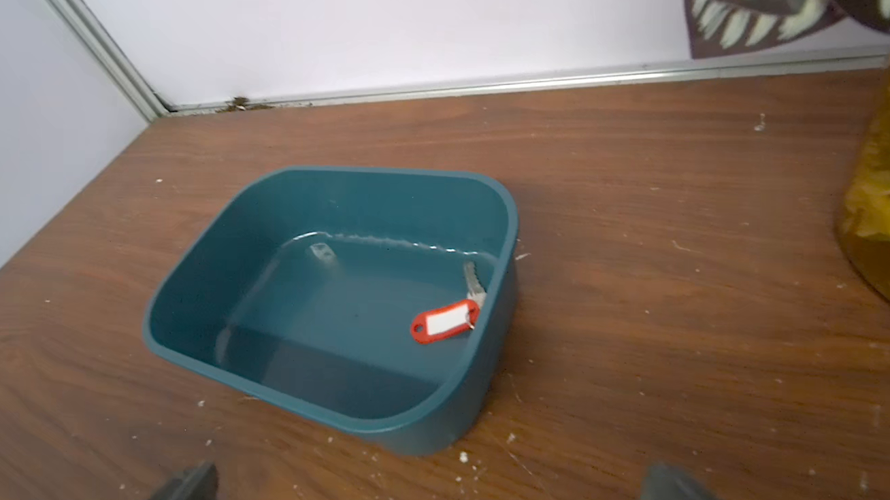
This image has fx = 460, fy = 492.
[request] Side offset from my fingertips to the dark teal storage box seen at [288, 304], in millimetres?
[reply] About 100 millimetres to the left.
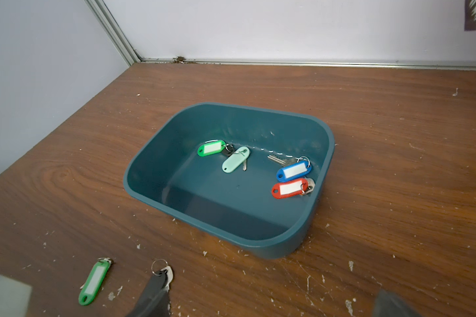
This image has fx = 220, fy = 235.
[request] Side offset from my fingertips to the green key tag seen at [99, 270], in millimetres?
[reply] About 215 millimetres to the left.
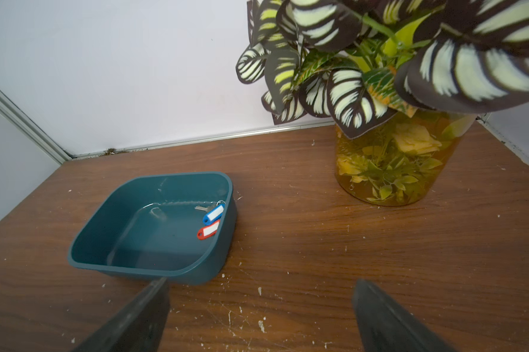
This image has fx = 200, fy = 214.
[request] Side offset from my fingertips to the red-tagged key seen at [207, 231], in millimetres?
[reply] About 79 millimetres to the left.
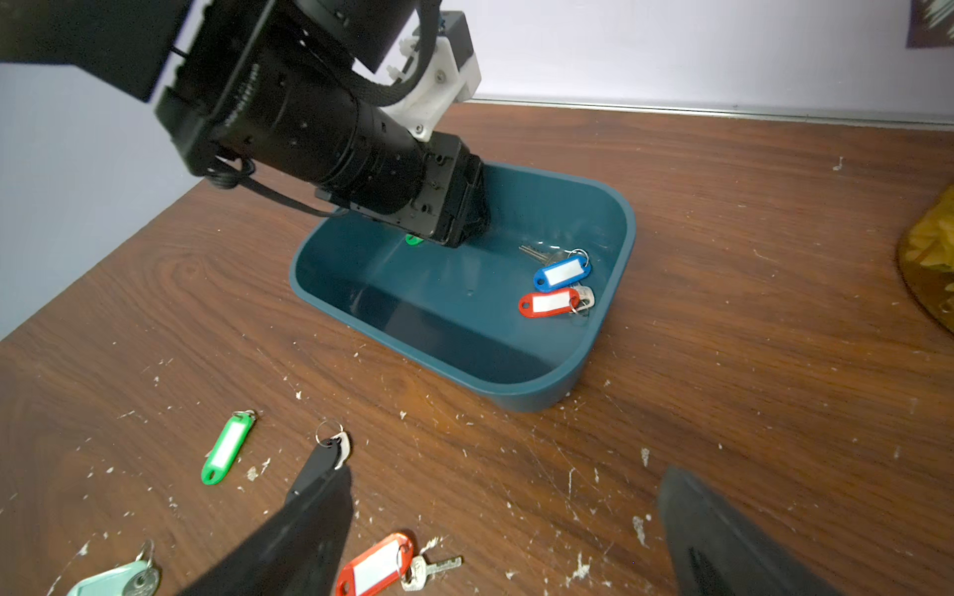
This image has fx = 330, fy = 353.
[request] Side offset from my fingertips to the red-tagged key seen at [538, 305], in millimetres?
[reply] About 37 millimetres to the right.
